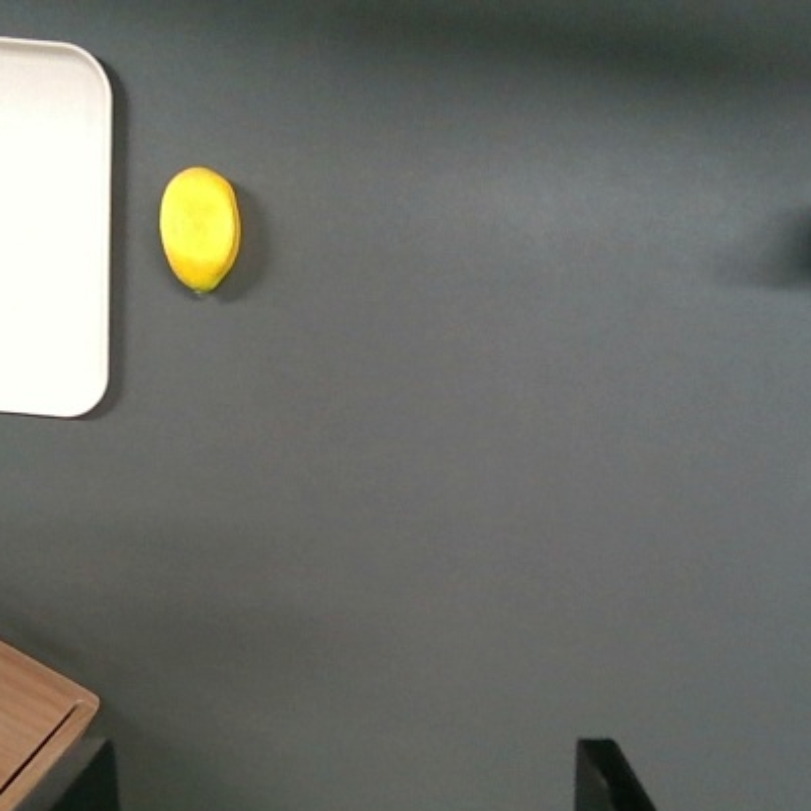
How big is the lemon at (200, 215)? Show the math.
Actual size ≈ 8.6 cm
Edges: (200, 166), (200, 292)
Size in pixels = 292 − 166 = 126 px
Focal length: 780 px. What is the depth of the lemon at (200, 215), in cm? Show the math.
Distance = focal length × actual size ÷ size in pixels = 780 × 8.6 ÷ 126 = 53.2 cm
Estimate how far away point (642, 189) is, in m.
0.578
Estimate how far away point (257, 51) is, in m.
0.560
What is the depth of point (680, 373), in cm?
60.7
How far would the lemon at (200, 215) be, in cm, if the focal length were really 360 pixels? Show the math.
Distance = focal length × actual size ÷ size in pixels = 360 × 8.6 ÷ 126 = 24.6 cm
